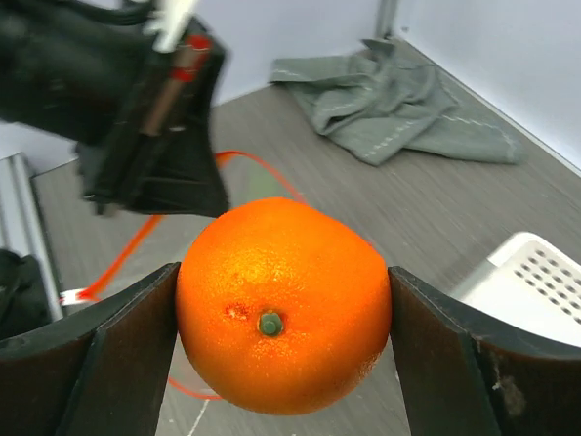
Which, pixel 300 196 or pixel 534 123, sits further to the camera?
pixel 534 123

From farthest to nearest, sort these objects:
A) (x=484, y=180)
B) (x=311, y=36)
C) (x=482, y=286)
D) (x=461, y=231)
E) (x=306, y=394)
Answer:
(x=311, y=36) > (x=484, y=180) > (x=461, y=231) > (x=482, y=286) > (x=306, y=394)

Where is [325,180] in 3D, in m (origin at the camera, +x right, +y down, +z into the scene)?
(0.052, -0.055, 0.565)

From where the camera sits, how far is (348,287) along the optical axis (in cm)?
11.3

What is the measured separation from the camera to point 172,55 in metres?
0.157

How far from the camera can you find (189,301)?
0.117m

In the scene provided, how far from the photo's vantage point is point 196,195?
0.240m

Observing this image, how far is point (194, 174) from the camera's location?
0.750 ft

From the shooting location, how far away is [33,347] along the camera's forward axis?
2.76 inches

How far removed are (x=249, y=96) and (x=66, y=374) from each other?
2.156 feet

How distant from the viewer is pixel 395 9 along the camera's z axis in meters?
0.767

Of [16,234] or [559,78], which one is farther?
[559,78]

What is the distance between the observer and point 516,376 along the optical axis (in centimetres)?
6.2

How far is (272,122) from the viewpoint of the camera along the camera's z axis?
0.639m

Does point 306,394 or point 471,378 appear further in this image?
point 306,394

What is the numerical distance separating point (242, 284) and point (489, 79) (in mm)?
706

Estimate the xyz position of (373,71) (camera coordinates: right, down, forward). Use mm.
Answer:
(136, -239, 631)

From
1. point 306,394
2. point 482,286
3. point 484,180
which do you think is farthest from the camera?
point 484,180

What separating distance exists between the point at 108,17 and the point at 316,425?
0.383 m

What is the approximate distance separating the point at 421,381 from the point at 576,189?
58.0cm

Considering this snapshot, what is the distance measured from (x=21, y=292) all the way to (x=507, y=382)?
20.38 inches

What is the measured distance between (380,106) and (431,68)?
0.485 feet

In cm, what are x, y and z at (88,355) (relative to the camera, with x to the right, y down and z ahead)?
(-4.2, 2.8, 7.8)
